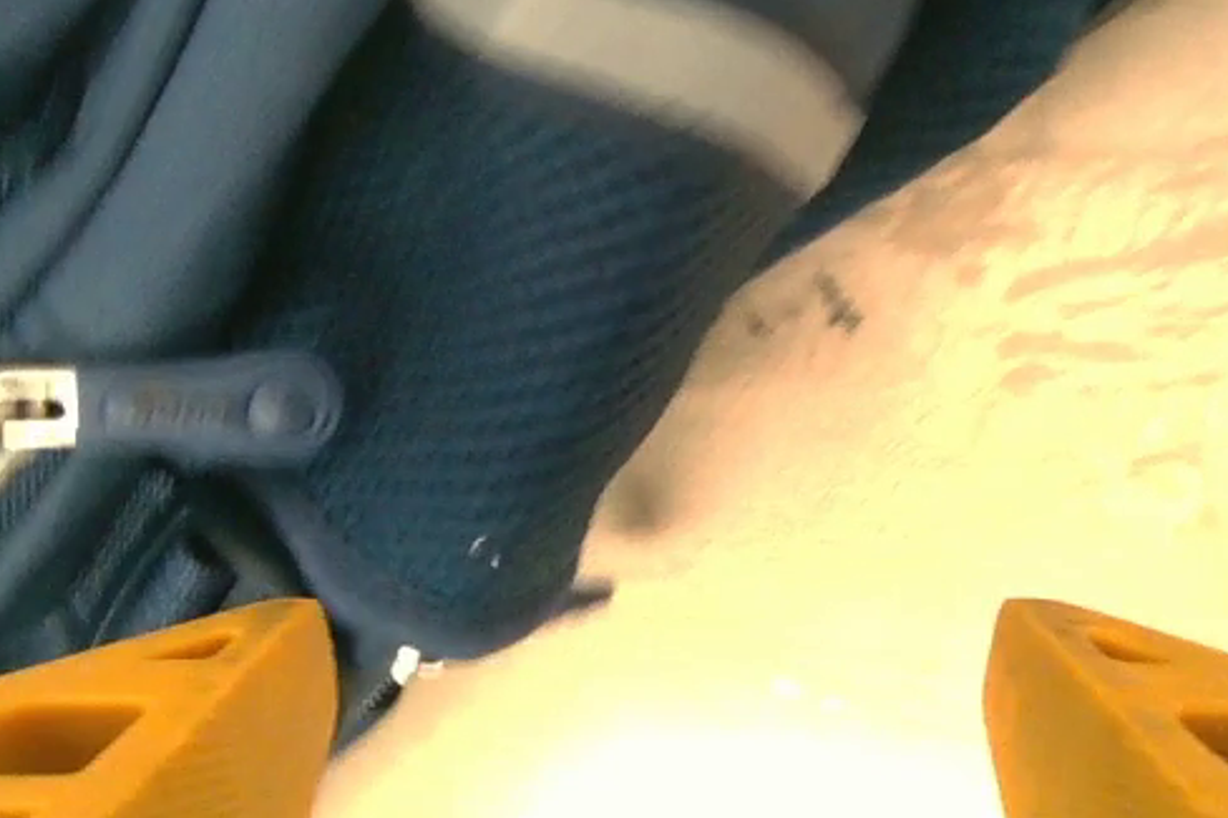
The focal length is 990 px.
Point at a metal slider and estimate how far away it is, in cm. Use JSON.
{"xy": [36, 398], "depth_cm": 11.9}
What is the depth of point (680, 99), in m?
0.109
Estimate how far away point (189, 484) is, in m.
0.128
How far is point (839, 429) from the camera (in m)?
0.179
